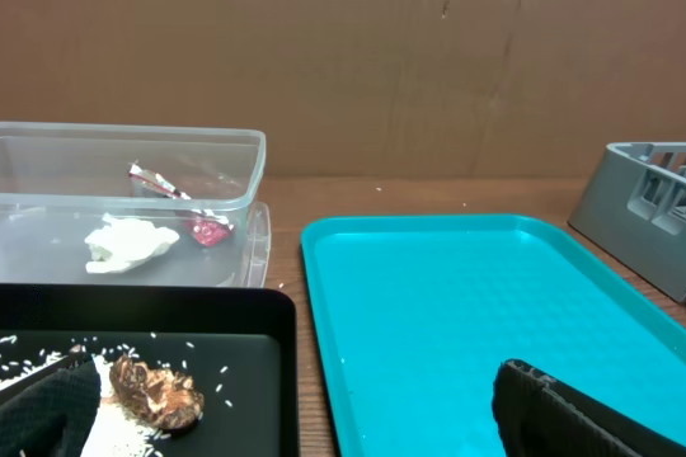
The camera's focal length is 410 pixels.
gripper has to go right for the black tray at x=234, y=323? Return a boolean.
false
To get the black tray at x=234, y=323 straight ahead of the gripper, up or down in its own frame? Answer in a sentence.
In the gripper's frame, pointing straight at the black tray at x=234, y=323 requires the gripper to move down.
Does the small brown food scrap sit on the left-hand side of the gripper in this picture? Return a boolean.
true
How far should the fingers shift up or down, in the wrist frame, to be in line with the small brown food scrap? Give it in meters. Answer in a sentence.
In the eye-in-hand camera, the up/down gap between the gripper's aim and the small brown food scrap is 0.128 meters down.
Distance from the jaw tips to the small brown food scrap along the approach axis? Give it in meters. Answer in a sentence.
In the gripper's forward direction, the gap from the tips to the small brown food scrap measures 0.110 meters.
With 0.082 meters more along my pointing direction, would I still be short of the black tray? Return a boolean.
true
